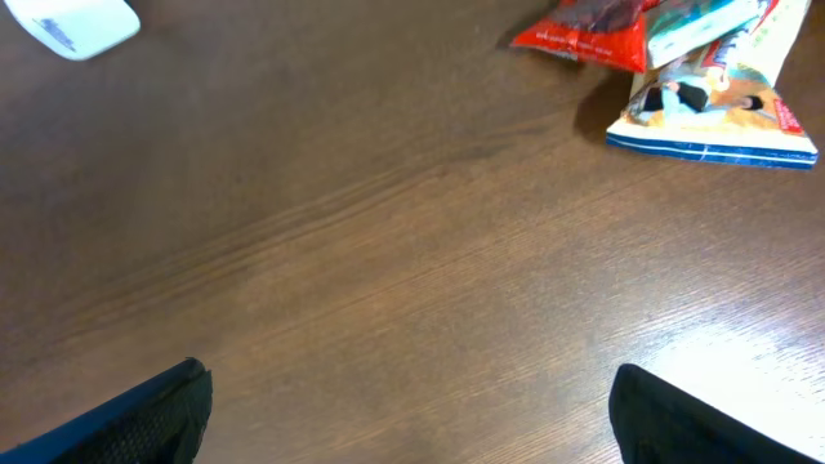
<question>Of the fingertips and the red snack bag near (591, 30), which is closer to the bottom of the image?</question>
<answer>the fingertips</answer>
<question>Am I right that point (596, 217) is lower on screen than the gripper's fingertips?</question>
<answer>no</answer>
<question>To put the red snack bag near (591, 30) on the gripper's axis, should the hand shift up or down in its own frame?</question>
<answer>up</answer>
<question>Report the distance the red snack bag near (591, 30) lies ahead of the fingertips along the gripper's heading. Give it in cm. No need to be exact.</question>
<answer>29 cm</answer>
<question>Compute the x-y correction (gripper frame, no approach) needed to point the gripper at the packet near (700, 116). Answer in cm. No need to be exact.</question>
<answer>21 cm right / 2 cm up</answer>
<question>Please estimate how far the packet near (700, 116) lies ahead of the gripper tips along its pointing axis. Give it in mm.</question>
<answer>239 mm</answer>
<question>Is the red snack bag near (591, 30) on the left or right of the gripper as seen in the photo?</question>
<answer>right</answer>
